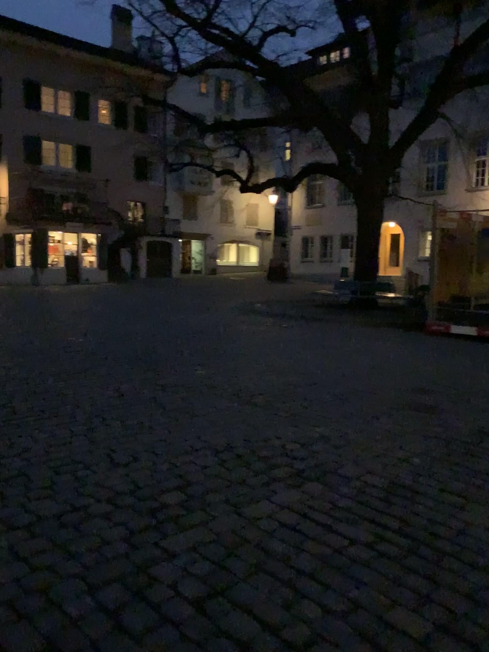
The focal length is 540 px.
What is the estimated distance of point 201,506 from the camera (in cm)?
292

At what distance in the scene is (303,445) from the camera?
389 cm

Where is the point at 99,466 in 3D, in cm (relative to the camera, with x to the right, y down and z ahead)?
(-91, 93, 341)

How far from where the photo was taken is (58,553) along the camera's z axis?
2439 mm

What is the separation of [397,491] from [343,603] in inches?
45.9

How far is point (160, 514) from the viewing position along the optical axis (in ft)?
9.24

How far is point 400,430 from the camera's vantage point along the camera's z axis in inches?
169

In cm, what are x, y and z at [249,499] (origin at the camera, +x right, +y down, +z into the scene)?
(3, 101, 303)

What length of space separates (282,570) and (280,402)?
8.66 feet

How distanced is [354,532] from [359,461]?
3.18ft

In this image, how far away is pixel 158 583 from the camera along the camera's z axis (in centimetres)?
224

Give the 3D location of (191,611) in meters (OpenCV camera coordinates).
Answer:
(-0.20, 1.12, 2.07)

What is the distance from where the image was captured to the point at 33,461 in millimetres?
3453

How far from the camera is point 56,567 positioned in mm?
2326

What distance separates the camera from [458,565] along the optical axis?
244 centimetres
